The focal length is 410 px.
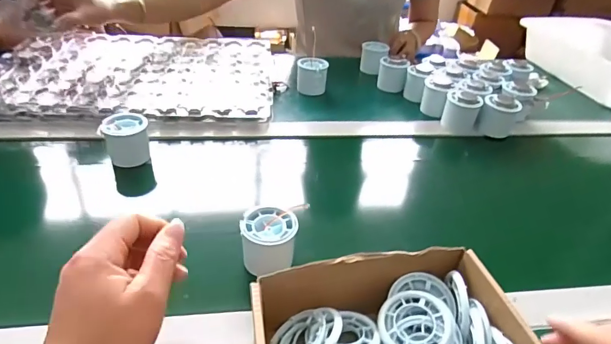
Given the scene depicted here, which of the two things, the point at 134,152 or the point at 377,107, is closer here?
the point at 134,152

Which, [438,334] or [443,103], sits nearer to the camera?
[438,334]

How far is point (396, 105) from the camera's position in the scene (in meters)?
0.758

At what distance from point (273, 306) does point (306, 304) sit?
0.029 m

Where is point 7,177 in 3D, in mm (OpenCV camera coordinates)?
(-623, 11, 861)

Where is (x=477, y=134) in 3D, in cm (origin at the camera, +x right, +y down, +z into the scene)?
(28.4, -6.2, 68.0)

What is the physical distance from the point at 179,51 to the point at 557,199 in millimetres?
859

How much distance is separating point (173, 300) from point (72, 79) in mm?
452

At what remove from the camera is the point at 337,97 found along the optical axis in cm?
76.8

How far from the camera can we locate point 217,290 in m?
0.408

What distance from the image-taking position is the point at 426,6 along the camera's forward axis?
1000mm

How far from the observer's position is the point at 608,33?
0.966 metres

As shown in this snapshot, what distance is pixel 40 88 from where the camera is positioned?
62.2cm

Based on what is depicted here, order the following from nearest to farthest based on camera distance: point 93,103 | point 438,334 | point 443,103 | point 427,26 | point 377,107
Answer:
1. point 438,334
2. point 93,103
3. point 443,103
4. point 377,107
5. point 427,26

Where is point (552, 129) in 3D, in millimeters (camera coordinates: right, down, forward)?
(435, -75, 724)

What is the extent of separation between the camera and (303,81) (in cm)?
73.5

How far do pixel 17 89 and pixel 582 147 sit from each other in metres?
1.045

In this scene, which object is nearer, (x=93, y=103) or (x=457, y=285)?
(x=457, y=285)

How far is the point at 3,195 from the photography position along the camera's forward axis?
0.864 metres

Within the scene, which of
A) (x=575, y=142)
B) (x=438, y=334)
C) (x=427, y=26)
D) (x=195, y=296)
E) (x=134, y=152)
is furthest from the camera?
(x=427, y=26)

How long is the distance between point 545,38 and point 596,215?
1.316 feet

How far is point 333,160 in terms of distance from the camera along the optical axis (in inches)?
44.23

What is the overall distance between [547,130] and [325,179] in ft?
1.871
